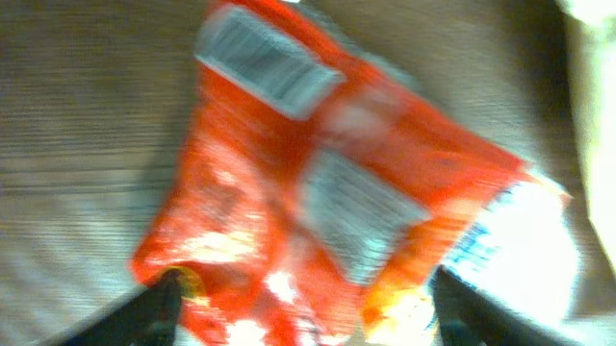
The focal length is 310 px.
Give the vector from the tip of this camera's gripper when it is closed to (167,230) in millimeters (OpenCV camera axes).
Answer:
(-60, -9, 39)

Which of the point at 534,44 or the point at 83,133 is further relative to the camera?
the point at 83,133

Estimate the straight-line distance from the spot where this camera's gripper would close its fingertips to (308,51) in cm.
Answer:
7.2

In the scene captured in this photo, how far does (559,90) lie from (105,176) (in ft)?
0.68

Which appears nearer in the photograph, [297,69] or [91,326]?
[91,326]

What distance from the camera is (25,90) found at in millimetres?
141

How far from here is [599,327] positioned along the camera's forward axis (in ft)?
0.53

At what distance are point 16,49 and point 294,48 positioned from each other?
13.0 centimetres

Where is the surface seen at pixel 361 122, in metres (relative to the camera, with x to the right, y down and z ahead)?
(0.015, -0.015, 0.088)

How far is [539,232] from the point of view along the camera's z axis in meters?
0.15

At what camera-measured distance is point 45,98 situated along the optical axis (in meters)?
0.14

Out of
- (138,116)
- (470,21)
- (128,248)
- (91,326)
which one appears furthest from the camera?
(128,248)

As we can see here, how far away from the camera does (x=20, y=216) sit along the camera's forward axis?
0.16 m

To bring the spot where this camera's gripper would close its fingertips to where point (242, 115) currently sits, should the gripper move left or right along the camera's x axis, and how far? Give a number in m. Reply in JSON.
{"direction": "left", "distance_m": 0.020}

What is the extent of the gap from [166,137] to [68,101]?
1.85 inches

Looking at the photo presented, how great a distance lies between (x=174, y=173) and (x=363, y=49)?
0.10 m

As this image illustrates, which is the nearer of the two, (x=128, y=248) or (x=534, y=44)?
(x=534, y=44)

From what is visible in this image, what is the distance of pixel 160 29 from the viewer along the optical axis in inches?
5.09

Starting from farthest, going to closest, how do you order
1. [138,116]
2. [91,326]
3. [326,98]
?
[138,116], [326,98], [91,326]

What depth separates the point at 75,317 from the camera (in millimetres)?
183

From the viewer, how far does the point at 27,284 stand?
0.18 m

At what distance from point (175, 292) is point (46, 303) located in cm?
15.6

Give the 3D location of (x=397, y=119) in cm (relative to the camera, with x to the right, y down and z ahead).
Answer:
(2.5, -1.5, 8.8)

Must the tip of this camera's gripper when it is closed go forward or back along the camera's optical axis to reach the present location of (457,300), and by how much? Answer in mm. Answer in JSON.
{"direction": "back", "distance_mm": 23}

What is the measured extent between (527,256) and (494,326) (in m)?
0.12

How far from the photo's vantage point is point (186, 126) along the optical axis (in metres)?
0.14

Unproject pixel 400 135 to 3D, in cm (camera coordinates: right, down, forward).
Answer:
(2.5, -1.1, 8.7)
